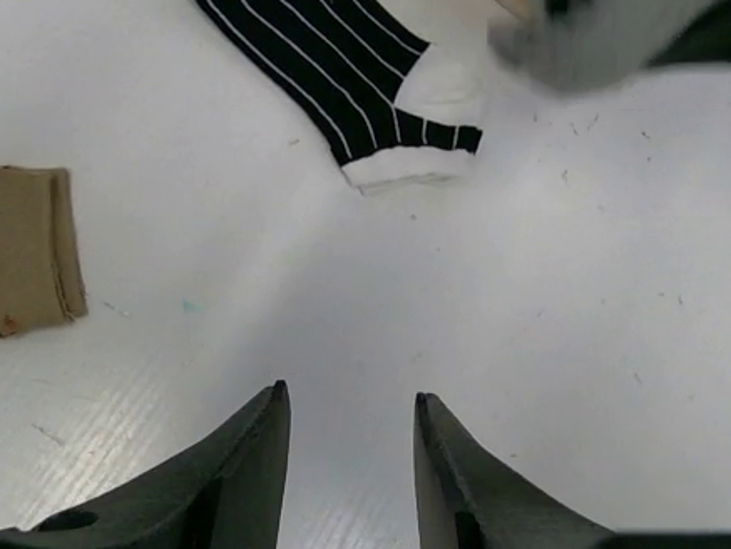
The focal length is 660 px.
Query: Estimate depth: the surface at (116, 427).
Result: around 0.304 metres
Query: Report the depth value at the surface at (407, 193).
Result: around 0.368 metres
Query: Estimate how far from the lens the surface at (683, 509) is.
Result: around 0.373 metres
